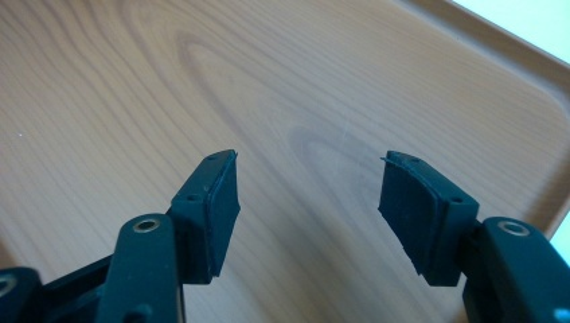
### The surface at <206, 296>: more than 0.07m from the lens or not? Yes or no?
Yes

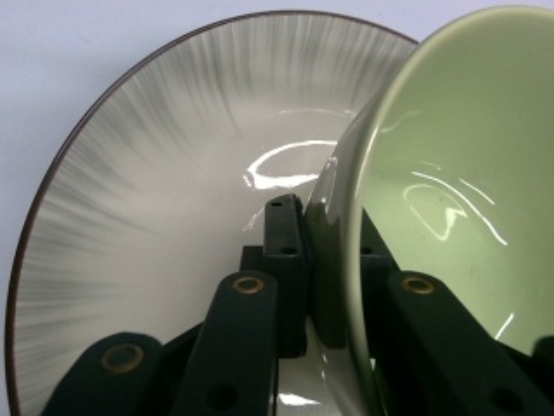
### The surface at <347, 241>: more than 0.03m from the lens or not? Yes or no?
Yes

